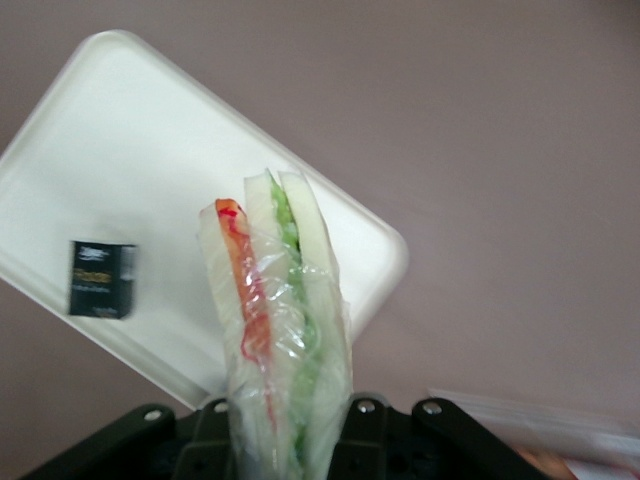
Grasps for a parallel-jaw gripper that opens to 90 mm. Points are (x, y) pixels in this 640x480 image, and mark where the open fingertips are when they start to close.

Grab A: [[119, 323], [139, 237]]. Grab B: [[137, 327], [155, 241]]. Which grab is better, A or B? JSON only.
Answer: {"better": "A", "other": "slips"}

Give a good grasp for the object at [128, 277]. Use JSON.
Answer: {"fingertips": [[101, 233], [110, 321]]}

